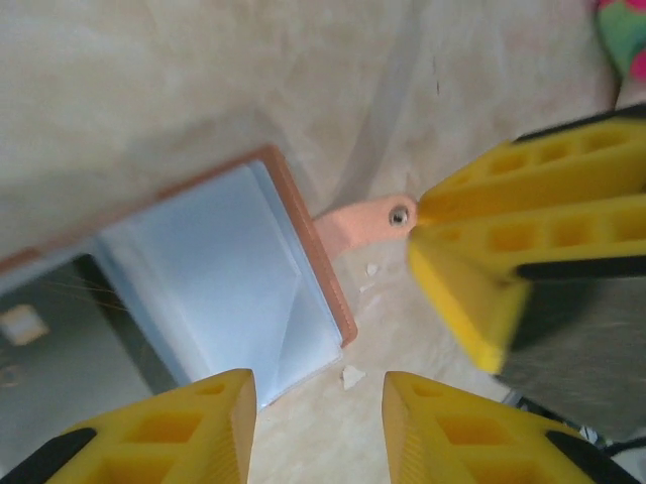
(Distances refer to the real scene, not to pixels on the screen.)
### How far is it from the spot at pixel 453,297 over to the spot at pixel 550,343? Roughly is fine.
They're about 2 cm apart.

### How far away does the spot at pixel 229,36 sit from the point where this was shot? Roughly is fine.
Close to 17 cm.

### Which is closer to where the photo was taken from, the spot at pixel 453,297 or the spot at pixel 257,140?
The nearer one is the spot at pixel 453,297.

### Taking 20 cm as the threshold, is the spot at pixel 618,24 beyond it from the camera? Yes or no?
Yes

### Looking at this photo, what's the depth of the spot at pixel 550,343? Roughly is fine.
8 cm.

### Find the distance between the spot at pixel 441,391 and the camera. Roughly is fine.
Somewhere near 8 cm.

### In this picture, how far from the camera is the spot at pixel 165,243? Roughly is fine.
Around 15 cm.

